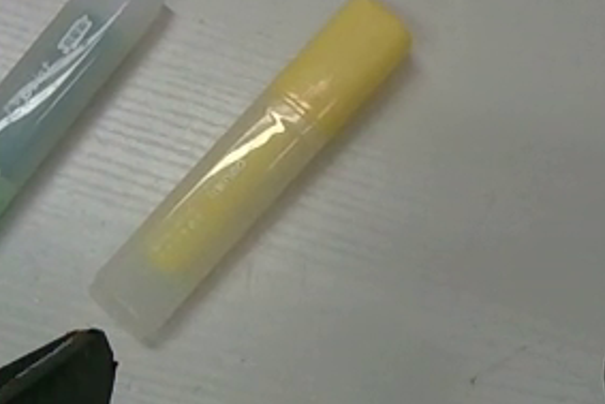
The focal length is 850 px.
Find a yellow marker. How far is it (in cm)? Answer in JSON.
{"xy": [311, 99], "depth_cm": 23.8}
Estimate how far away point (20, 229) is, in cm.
24.5
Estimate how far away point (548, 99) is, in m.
0.256
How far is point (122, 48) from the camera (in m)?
0.248
